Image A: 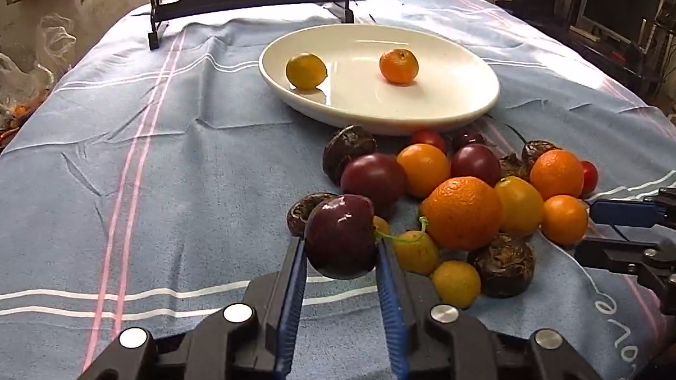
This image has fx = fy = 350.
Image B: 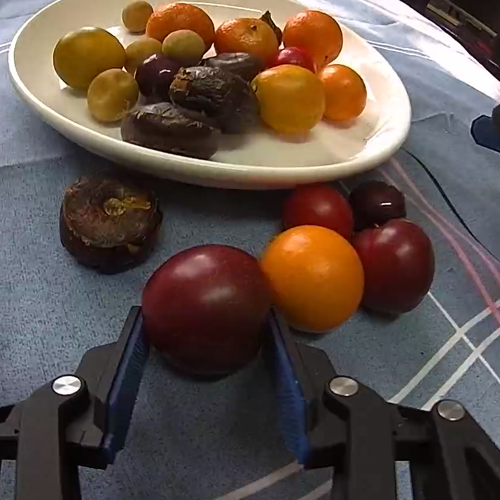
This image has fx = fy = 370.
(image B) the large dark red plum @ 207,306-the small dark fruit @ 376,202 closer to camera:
the large dark red plum
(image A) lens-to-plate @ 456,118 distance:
10.5 inches
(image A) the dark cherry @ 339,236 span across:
0.9 inches
